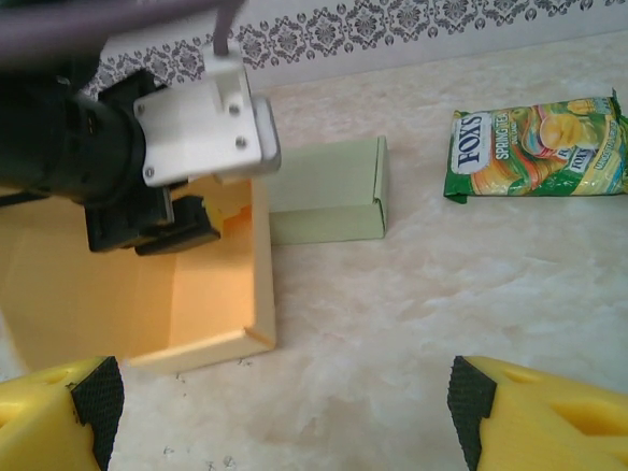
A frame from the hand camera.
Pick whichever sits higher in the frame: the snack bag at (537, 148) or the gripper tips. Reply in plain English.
The snack bag at (537, 148) is higher in the frame.

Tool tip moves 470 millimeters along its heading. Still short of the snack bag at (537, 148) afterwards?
Nope

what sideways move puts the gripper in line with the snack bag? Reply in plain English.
Lining my fingers up with the snack bag takes a sideways move of 221 millimeters right.

